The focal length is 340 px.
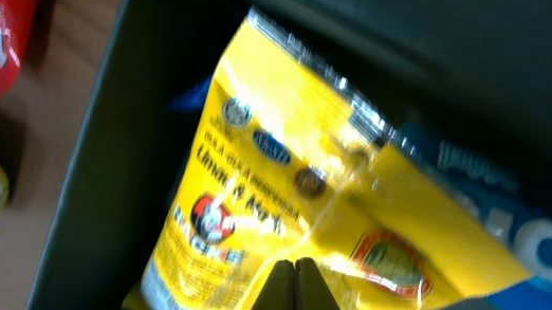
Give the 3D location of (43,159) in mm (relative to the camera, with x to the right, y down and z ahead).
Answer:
(-135, 2, 204)

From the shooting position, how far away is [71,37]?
0.18 m

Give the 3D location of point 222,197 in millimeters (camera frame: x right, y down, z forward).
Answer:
(-18, 14, 116)

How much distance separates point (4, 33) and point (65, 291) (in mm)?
128

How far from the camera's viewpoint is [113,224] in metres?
0.14

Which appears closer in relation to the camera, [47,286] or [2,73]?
[47,286]

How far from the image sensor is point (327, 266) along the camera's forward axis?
109 millimetres

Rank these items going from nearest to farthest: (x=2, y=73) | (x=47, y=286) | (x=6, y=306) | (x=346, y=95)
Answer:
1. (x=346, y=95)
2. (x=47, y=286)
3. (x=2, y=73)
4. (x=6, y=306)

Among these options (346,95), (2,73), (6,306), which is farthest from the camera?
(6,306)

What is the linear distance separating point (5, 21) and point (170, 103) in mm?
103

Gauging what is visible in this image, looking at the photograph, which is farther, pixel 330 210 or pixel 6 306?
pixel 6 306

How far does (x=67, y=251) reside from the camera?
0.12 m

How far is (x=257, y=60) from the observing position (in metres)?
0.10

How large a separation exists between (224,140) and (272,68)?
2.7cm

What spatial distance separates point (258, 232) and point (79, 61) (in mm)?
141

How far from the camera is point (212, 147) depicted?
0.372 ft

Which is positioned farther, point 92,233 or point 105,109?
point 92,233

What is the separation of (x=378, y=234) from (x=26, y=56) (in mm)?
203

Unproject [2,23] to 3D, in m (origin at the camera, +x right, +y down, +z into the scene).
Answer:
(-0.130, -0.063, 0.168)

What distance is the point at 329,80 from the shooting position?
100 mm

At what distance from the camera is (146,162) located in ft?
0.46

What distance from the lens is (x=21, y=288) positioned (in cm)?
23.1

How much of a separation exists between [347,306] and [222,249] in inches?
1.80
